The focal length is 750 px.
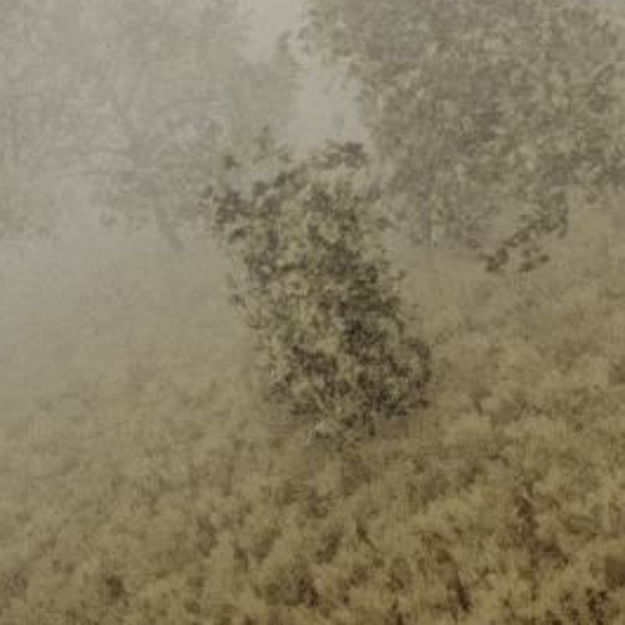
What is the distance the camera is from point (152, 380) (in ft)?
47.9

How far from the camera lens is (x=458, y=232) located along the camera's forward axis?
12887mm

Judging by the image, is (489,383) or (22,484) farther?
(22,484)

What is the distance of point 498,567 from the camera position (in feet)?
23.7

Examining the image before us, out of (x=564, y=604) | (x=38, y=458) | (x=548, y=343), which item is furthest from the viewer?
(x=38, y=458)

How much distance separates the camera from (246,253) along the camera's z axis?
1045 centimetres

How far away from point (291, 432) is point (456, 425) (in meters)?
2.76

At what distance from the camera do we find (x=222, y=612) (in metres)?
8.14

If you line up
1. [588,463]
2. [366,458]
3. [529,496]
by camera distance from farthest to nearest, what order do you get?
[366,458]
[529,496]
[588,463]

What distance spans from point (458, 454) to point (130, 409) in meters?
7.32

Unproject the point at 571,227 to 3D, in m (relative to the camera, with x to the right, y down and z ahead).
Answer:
(4.15, -1.51, 13.22)

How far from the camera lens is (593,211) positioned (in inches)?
507

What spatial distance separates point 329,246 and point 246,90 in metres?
12.2

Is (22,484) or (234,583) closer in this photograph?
(234,583)

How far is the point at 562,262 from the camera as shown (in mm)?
11807

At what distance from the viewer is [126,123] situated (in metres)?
22.8

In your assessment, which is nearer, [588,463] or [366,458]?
[588,463]

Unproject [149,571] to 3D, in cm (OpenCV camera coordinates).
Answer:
(-192, 288, 895)

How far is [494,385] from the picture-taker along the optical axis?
385 inches

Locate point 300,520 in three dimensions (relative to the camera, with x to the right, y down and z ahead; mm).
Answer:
(-211, 2150, 8628)

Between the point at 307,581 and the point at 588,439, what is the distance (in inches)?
123

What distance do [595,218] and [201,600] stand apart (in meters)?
8.24
